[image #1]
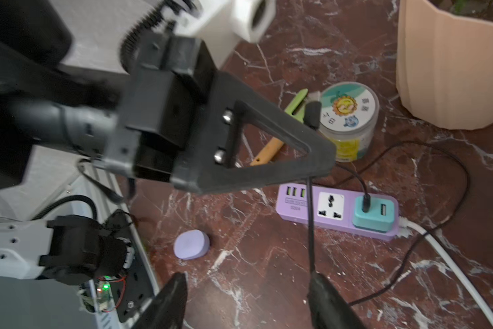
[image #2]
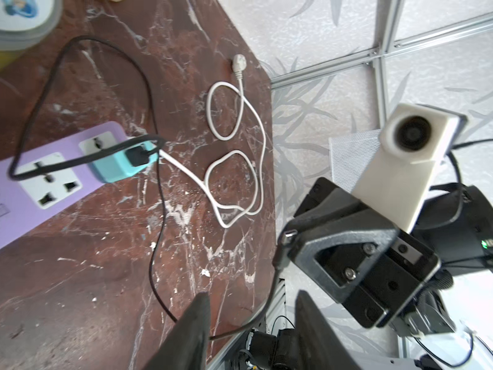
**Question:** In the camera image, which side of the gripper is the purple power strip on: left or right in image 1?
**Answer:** Right.

